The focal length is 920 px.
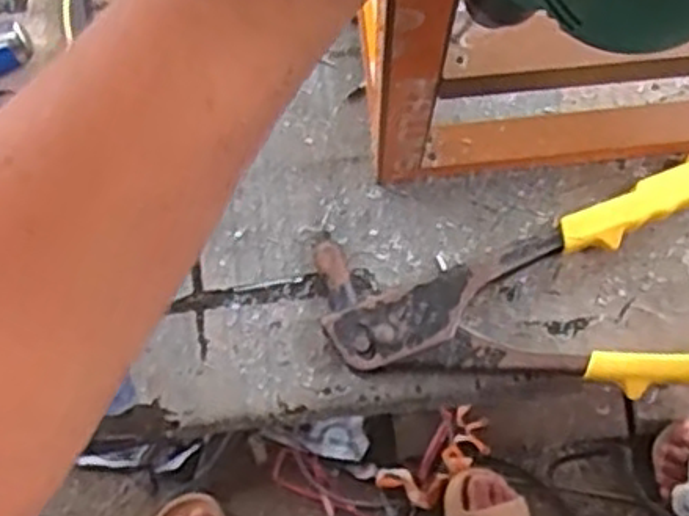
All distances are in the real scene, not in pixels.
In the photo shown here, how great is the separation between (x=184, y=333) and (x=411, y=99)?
8.19 inches

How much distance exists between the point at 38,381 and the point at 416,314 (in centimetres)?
30.0

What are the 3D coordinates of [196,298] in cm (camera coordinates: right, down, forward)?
(-8.5, 2.3, 53.9)

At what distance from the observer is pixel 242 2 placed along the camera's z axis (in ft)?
0.65

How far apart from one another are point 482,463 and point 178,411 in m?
0.84

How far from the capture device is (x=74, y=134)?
20.7cm

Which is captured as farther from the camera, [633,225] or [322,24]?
[633,225]

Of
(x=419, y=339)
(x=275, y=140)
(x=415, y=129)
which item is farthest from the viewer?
(x=275, y=140)

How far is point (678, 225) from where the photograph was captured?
54.3 centimetres

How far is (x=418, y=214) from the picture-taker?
54.8 cm

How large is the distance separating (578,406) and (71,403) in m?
1.14

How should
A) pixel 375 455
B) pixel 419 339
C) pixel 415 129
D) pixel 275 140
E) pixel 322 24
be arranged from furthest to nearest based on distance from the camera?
pixel 375 455
pixel 275 140
pixel 419 339
pixel 415 129
pixel 322 24

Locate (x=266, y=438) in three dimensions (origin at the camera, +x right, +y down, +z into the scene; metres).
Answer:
(-0.108, 0.250, 1.294)

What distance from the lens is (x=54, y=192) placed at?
0.21 m

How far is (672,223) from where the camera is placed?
54.4cm

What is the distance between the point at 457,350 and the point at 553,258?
0.09 meters

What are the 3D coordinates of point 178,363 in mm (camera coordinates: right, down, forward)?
(-94, 59, 530)

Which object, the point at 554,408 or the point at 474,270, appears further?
the point at 554,408

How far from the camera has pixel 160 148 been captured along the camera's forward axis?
21.0cm

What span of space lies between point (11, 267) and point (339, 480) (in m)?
1.13

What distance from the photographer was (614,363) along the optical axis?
0.50 metres

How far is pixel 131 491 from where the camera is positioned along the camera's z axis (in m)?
1.28

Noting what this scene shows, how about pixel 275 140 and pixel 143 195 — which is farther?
pixel 275 140
